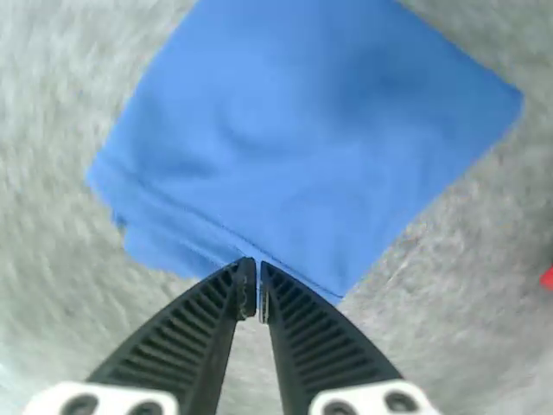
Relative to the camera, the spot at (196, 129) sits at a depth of 8.6 in.
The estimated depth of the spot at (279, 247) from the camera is 9.3 in.
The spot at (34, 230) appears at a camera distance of 9.6 in.
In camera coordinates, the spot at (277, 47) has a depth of 8.0 in.
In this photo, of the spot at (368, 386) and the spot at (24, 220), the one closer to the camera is the spot at (368, 386).
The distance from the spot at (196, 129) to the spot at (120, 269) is 4.1 in.
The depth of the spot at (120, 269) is 9.8 in.
